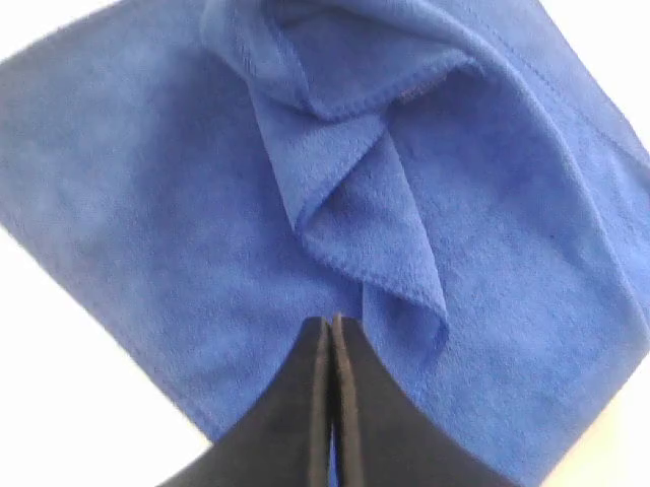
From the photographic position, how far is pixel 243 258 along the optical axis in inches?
7.88

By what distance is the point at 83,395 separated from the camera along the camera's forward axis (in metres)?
0.181

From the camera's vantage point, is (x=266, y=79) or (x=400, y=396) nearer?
(x=400, y=396)

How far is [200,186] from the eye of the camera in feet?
0.664

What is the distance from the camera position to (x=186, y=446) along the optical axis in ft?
0.627

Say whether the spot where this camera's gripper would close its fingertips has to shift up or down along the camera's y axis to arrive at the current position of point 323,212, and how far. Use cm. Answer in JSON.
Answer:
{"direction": "up", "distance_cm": 3.5}

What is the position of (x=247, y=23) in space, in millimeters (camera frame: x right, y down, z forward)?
(-32, -84, 213)

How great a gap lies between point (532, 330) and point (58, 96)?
0.220 meters

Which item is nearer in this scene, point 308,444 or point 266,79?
point 308,444

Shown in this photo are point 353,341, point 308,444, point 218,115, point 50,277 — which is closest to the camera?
point 308,444

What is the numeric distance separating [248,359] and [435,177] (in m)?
0.118

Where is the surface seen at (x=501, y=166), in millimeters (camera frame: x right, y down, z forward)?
(86, -26, 241)

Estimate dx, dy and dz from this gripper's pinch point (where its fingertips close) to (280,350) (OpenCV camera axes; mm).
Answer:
(-18, 18, 74)

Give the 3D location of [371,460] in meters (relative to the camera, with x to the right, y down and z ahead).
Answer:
(0.006, 0.031, 0.064)

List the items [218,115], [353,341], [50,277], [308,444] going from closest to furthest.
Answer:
[308,444] < [353,341] < [50,277] < [218,115]

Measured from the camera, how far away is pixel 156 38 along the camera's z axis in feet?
0.691

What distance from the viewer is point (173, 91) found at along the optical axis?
0.681 feet

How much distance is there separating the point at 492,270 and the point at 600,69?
0.161m

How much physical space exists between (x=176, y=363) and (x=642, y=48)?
1.095 ft

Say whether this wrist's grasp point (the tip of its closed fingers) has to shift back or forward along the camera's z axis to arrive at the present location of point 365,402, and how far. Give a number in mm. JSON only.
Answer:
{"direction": "back", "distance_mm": 40}

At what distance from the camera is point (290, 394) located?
8.3 cm

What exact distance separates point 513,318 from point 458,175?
7.0 centimetres

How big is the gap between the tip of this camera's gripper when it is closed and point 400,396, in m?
0.039

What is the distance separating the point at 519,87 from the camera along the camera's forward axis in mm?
224

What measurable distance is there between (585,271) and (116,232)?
8.28 inches

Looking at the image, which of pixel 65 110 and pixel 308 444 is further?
pixel 65 110

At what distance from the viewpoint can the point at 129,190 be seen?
0.192 meters
